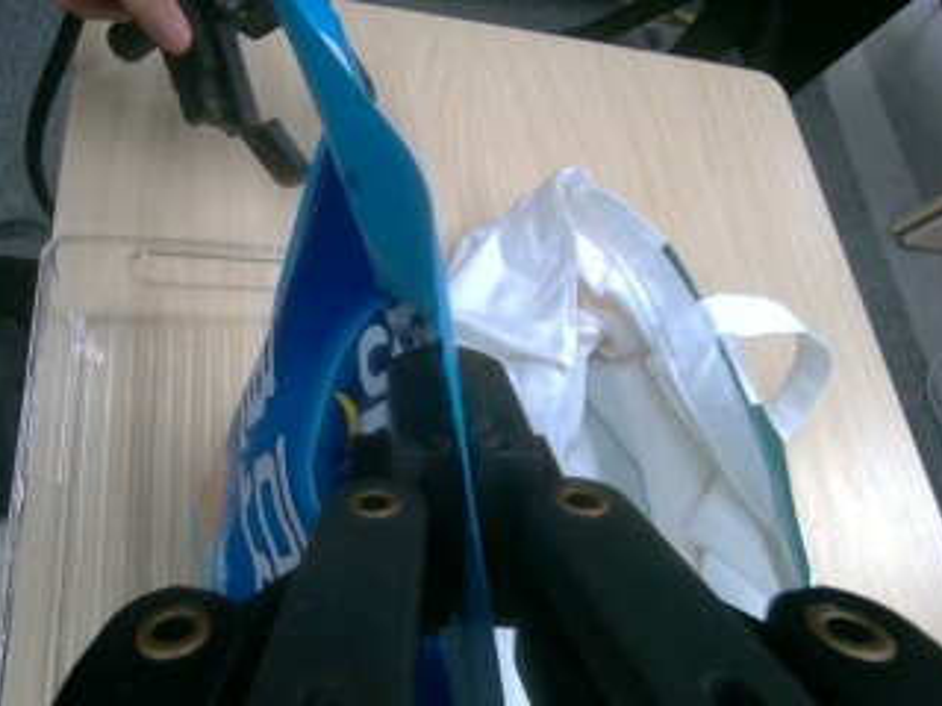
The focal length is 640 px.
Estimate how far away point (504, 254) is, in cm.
39.2
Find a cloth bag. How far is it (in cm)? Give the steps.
Position in the image: (569, 239)
Endpoints: (477, 233), (788, 480)
Span in the image = sqrt((788 - 477)^2 + (480 - 233)^2) = 397 px
True span: about 21.6 cm
Depth = focal length * true span / span in the image = 640 * 21.6 / 397 = 34.8 cm
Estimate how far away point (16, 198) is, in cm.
98.6
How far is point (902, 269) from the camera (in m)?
1.320
